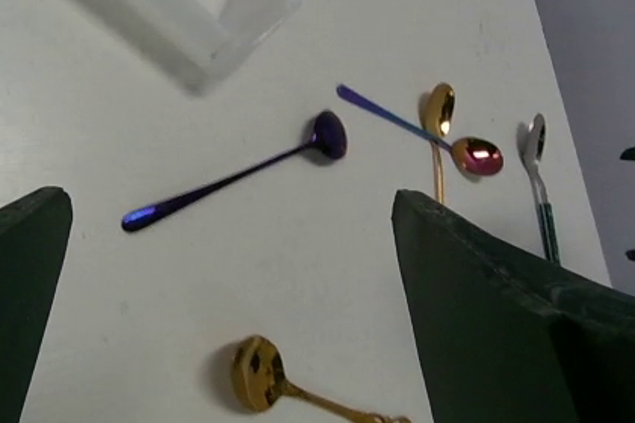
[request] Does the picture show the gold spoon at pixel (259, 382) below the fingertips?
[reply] yes
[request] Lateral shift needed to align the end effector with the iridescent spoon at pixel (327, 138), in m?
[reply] right 0.061 m
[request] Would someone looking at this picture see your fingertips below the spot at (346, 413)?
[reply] no
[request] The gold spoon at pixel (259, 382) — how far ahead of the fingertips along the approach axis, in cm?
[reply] approximately 2.6 cm
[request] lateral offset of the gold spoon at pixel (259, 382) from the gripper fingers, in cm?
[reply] right 1.0 cm
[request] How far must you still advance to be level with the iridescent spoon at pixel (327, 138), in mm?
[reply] approximately 197 mm
